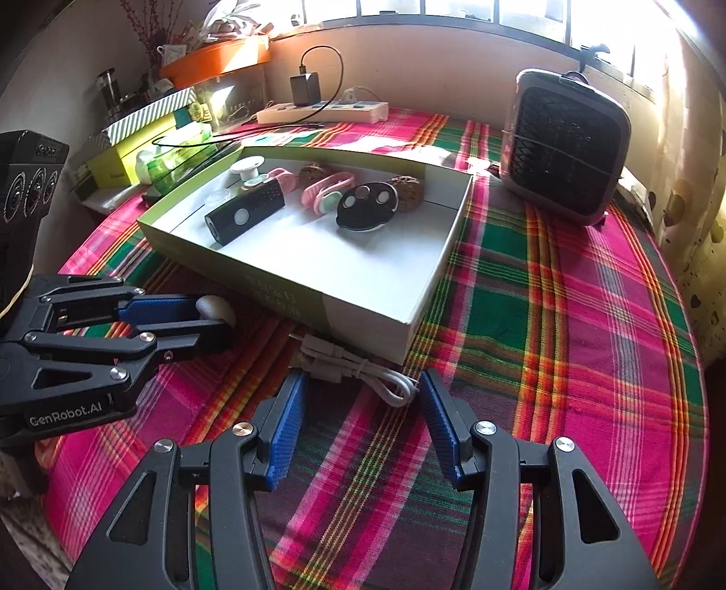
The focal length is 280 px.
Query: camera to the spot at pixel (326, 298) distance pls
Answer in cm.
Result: approx. 11.4cm
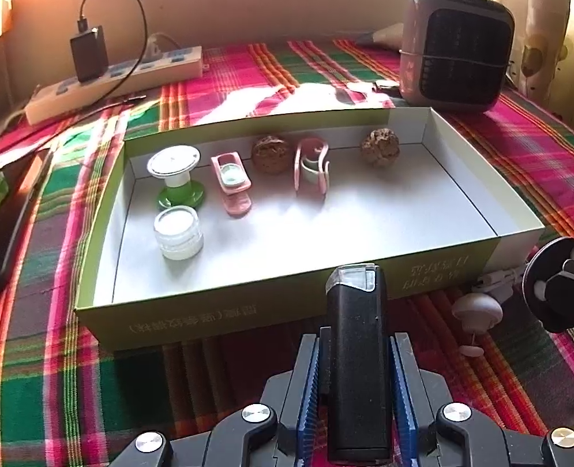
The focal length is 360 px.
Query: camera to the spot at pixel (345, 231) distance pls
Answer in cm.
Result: approx. 20.8cm
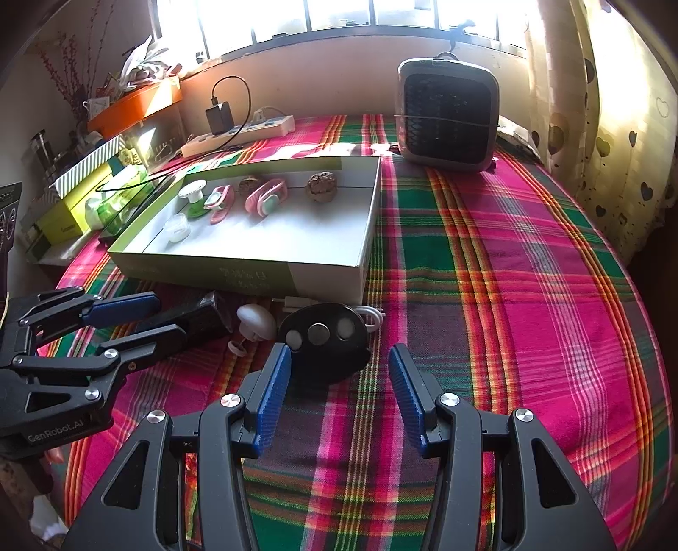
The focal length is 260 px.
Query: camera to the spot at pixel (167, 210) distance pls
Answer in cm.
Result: approx. 24.9cm
